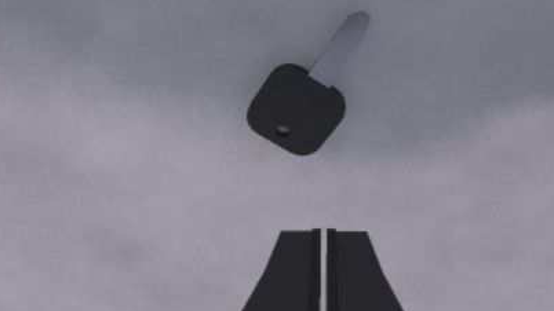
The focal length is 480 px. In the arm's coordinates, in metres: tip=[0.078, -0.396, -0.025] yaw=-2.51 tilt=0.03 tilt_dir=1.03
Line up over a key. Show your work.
Key: at (306, 95)
Where the gripper would land: (331, 83)
Offset right in the picture ~ -0.007 m
Offset up in the picture ~ -0.002 m
Picture right, in the arm's axes = (cos(yaw), sin(yaw)) = (cos(-2.51), sin(-2.51)) = (-0.807, -0.590)
Picture up, in the arm's axes = (-sin(yaw), cos(yaw)) = (0.590, -0.807)
Move = offset right * picture right + offset up * picture up = -0.007 * (-0.807, -0.590) + (-0.002) * (0.590, -0.807) = (0.004, 0.006) m
New position = tip + move = (0.078, -0.396) + (0.004, 0.006) = (0.082, -0.390) m
Length of the move = sqrt(0.004**2 + 0.006**2) = 0.007 m
Already lined up (within 0.02 m)? 0.007 < 0.02, so yes
